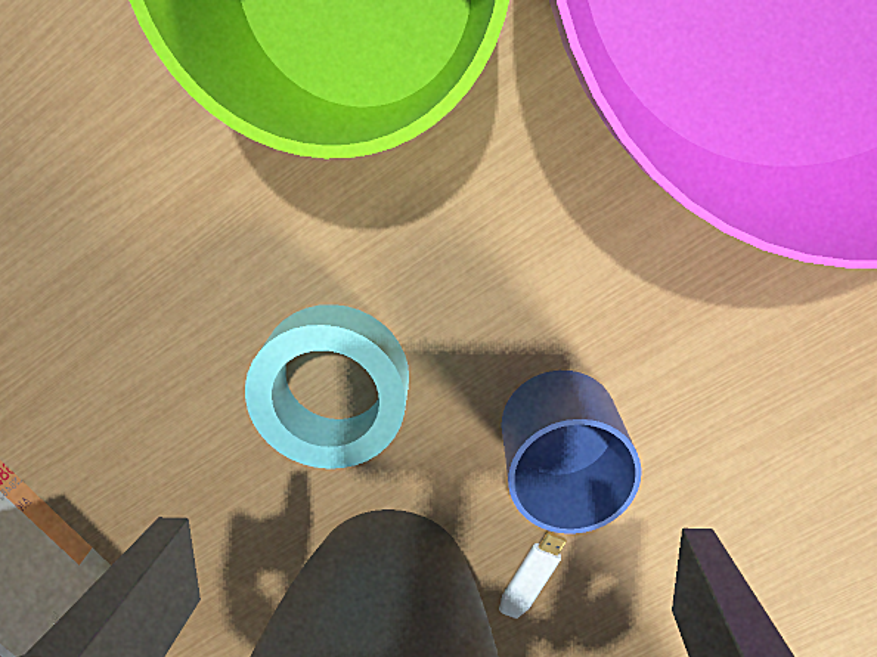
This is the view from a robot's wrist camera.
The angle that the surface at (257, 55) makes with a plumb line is 11 degrees.
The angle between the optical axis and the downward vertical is 20 degrees.
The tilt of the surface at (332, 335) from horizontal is 1 degree.
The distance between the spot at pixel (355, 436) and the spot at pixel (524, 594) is 3.6 inches.
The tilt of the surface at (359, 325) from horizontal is 89 degrees.
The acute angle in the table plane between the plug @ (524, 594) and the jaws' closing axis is 65 degrees.
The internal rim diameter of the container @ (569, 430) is 1.4 inches.
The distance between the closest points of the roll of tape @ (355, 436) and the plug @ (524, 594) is 2.8 inches.
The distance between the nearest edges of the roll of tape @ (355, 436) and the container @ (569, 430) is 1.3 inches.
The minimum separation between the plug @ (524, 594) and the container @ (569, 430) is 0.9 inches.
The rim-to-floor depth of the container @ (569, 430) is 1.2 inches.
